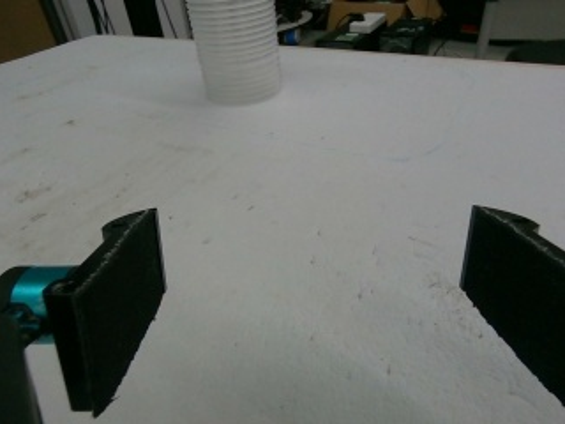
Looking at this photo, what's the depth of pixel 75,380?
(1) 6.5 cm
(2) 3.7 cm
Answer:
(1)
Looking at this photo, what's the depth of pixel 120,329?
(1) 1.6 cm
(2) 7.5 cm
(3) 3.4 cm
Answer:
(2)
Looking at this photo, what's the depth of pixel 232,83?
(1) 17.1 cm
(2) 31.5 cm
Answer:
(2)
